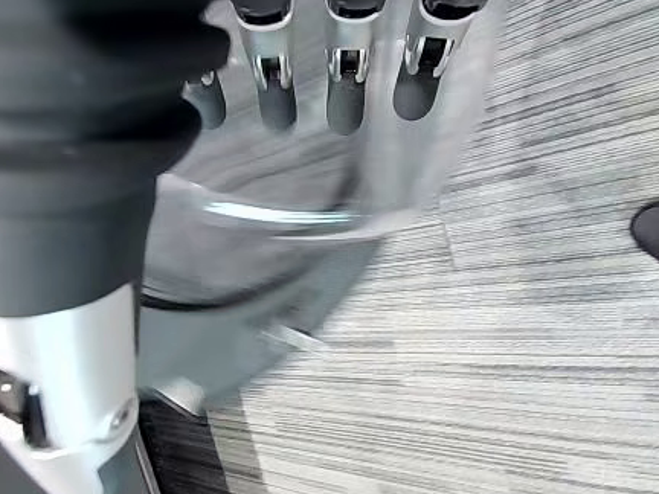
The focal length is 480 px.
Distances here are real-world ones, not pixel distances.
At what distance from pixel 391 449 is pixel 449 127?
732mm

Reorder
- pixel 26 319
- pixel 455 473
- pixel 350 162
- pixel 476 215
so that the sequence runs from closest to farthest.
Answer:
pixel 26 319, pixel 350 162, pixel 476 215, pixel 455 473

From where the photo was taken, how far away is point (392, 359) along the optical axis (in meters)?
0.782

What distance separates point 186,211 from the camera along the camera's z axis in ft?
0.682

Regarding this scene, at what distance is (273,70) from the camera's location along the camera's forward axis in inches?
6.07

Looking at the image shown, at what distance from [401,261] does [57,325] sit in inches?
25.56

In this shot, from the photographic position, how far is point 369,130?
0.679 feet

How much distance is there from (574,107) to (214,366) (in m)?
0.500

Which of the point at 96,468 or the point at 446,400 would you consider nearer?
the point at 96,468

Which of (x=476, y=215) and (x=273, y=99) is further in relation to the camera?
(x=476, y=215)

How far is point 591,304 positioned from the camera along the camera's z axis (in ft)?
1.975

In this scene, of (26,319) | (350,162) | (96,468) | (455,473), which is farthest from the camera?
(455,473)

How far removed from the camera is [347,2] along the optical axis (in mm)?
126

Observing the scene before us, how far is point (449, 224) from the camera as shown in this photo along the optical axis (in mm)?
669

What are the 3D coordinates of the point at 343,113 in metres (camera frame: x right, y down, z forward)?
(0.005, -0.052, 0.190)

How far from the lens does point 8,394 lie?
0.118 metres

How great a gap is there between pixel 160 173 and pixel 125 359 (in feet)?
0.247

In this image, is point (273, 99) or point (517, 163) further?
point (517, 163)

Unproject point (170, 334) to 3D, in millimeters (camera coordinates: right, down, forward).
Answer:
(-74, 41, 220)

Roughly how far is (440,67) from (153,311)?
5.91 inches

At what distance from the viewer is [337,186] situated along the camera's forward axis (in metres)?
0.219

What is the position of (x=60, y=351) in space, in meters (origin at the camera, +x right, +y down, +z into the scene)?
(-0.060, 0.023, 0.104)

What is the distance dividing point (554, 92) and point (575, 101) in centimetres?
2.5
